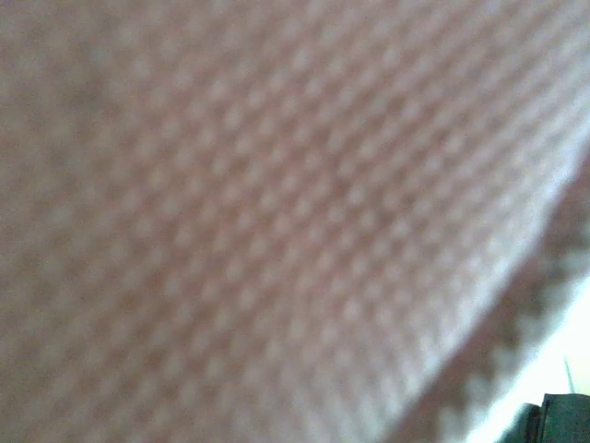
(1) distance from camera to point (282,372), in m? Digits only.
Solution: 0.046
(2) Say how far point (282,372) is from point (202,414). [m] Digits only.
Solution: 0.011
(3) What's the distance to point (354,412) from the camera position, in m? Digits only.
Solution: 0.048
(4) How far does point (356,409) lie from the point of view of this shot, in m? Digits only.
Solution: 0.048
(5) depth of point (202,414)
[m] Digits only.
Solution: 0.044
